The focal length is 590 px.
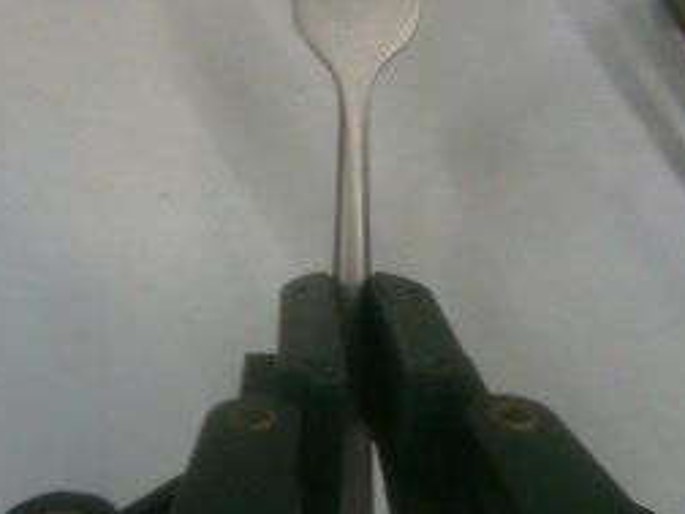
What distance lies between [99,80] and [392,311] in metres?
0.116

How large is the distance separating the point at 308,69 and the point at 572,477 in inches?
5.17

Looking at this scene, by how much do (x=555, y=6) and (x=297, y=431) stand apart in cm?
15.7

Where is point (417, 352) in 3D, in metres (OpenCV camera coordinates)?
(0.009, 0.012, 0.074)

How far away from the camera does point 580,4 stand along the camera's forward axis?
0.176 metres

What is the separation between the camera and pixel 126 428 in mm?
146

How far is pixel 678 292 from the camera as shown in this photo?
0.558 feet

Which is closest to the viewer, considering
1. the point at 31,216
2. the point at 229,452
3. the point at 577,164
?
the point at 229,452

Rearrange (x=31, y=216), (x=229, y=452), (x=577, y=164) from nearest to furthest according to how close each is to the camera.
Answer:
(x=229, y=452), (x=31, y=216), (x=577, y=164)

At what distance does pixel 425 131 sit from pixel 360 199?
84 millimetres

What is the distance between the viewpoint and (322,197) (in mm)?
160

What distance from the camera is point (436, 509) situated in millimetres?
72

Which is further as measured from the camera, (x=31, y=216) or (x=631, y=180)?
(x=631, y=180)

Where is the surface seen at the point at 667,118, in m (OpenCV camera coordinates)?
(0.092, -0.039, 0.175)

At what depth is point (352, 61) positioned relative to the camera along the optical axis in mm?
88

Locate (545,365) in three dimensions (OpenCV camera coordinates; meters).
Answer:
(0.054, 0.029, 0.163)

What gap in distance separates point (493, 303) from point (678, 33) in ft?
0.313

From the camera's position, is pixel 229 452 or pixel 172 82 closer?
pixel 229 452

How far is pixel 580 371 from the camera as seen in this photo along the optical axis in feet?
0.537

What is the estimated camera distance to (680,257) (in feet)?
0.562

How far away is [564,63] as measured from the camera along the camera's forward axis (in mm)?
174

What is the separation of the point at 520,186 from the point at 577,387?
5.7 cm

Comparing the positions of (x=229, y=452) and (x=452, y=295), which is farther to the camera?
(x=452, y=295)
